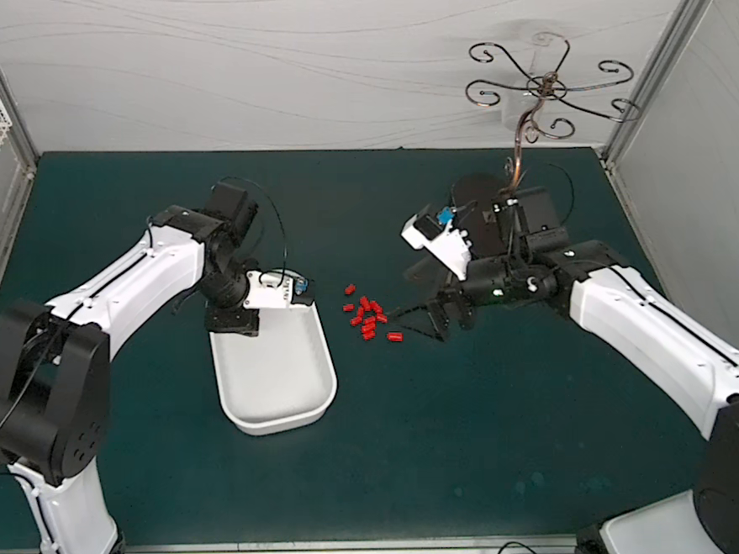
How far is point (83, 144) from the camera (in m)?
1.234
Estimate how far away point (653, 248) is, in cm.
115.4
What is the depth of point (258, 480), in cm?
84.7
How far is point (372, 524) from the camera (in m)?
0.805
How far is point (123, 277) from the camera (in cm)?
56.8
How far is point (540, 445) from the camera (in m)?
0.870
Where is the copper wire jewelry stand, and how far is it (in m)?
(547, 93), 0.883 m
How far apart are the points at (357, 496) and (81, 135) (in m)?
0.841
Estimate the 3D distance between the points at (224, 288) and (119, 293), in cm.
23.4
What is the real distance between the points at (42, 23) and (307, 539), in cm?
89.0
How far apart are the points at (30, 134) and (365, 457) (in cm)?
88.0
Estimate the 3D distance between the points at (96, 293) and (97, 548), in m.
0.291
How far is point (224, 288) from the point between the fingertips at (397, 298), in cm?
23.1
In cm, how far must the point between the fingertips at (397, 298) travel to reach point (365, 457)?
23.6
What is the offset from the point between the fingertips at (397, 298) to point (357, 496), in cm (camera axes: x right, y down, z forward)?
-5.1, 27.1, 1.4
